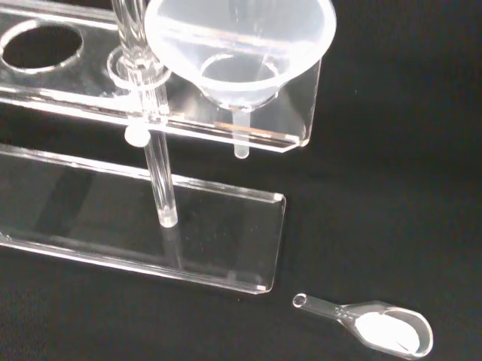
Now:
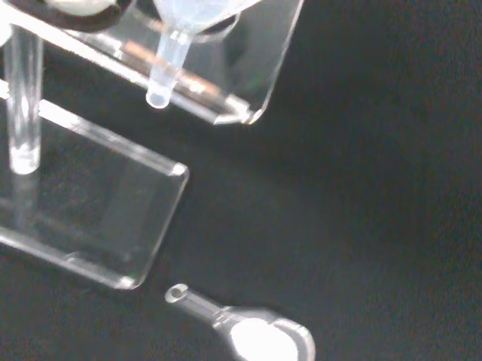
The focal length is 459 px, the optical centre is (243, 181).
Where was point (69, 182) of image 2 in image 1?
[201, 226]
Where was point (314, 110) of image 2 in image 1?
[383, 118]
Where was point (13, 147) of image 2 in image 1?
[159, 209]
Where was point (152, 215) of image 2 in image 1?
[266, 237]
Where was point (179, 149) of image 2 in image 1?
[275, 181]
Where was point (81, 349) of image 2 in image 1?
[239, 345]
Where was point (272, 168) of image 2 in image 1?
[356, 176]
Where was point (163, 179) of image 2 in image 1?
[268, 207]
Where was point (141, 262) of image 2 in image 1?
[267, 273]
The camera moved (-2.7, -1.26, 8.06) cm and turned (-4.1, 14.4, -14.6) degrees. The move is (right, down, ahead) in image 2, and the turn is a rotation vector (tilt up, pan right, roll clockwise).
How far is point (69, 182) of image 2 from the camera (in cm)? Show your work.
Same point in image 1: (201, 226)
Lens distortion: small
Corrected for the turn = (201, 226) rotated by (4.1, -14.4, 14.6) degrees = (74, 167)
Parallax in y = 167 − 182 = -15 px
Pixels from centre = 167 − 181 = -14 px
Depth = (focal length × move down − pixels from centre × move ahead) / parallax = (459 × (-1.26) − (-14) × 8.06) / (-15) = (-578.34 − (-112.84)) / (-15) = -465.5 / (-15) = 31.0 cm
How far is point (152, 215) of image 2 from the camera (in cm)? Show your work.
Same point in image 1: (266, 237)
Lens distortion: small
Corrected for the turn = (266, 237) rotated by (4.1, -14.4, 14.6) degrees = (140, 194)
Parallax in y = 194 − 215 = -21 px
Pixels from centre = 194 − 181 = 13 px
Depth = (focal length × move down − pixels from centre × move ahead) / parallax = (459 × (-1.26) − 13 × 8.06) / (-21) = (-578.34 − 104.78) / (-21) = -683.12 / (-21) = 32.5 cm
